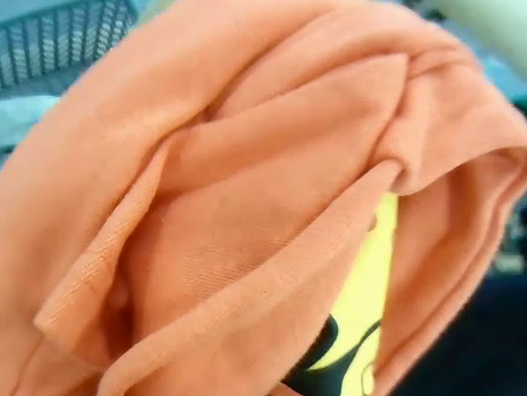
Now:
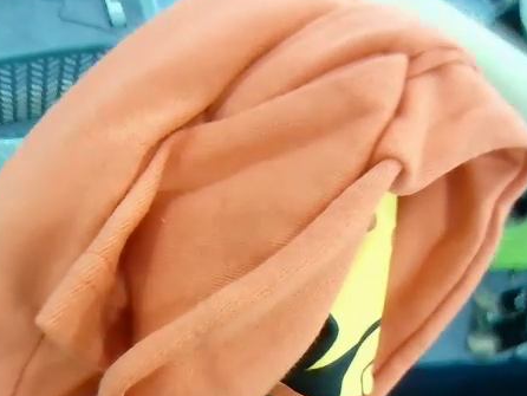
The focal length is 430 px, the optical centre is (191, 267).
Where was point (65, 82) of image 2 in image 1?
[46, 41]
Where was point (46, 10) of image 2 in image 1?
out of view
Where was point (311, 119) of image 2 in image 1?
moved
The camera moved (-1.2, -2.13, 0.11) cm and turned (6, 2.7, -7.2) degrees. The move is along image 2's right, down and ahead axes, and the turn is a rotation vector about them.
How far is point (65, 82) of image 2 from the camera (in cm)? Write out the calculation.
In image 1: (46, 41)
Lens distortion: too large to triangulate
Depth by eye ≈ 43.2 cm
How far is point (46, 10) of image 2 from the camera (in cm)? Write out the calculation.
In image 1: out of view, so can't triangulate
Depth by eye ≈ 147.1 cm
